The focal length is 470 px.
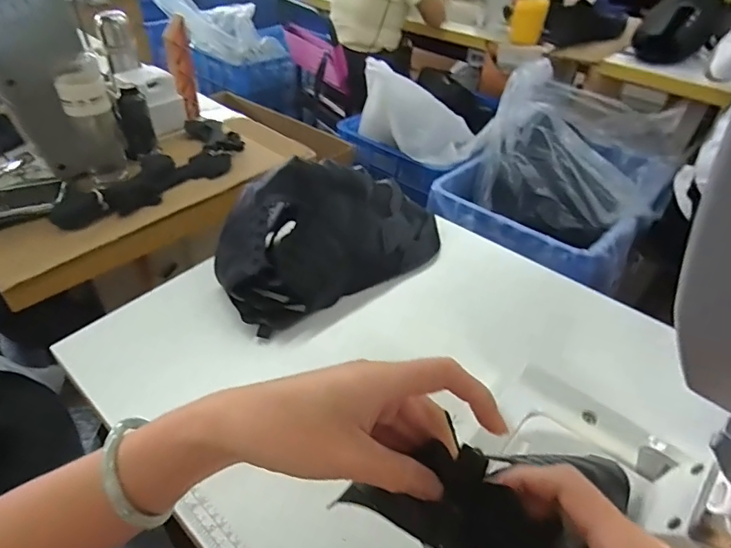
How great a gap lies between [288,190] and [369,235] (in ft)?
0.380

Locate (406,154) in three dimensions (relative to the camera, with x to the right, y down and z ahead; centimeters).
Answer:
(10.9, -32.5, 129.2)

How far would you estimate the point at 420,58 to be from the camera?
2.278 meters

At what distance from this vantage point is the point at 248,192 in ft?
1.899

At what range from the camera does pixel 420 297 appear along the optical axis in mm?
604

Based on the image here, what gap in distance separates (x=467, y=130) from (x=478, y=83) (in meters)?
0.510

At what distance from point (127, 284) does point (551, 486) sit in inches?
29.46

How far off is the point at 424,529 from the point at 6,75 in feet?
2.473

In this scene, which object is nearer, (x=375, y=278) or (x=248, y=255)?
(x=248, y=255)

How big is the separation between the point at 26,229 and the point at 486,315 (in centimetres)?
64.3

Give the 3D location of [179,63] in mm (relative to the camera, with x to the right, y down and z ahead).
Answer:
(-355, -401, 861)

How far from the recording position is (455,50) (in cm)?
165.9

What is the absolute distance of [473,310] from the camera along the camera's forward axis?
583 millimetres

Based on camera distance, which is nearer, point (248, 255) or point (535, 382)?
point (535, 382)

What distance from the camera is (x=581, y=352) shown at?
0.508 m

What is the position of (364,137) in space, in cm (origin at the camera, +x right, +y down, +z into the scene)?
(-0.4, -39.2, 134.7)

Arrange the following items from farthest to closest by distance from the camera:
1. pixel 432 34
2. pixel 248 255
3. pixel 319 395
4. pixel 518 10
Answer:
pixel 432 34
pixel 518 10
pixel 248 255
pixel 319 395

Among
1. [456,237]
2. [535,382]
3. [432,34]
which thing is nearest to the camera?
[535,382]

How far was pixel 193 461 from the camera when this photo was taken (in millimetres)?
241

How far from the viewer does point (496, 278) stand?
0.621m

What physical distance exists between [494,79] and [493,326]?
4.304ft

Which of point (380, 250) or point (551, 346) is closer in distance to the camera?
point (551, 346)

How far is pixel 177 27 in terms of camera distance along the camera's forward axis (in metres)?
0.837
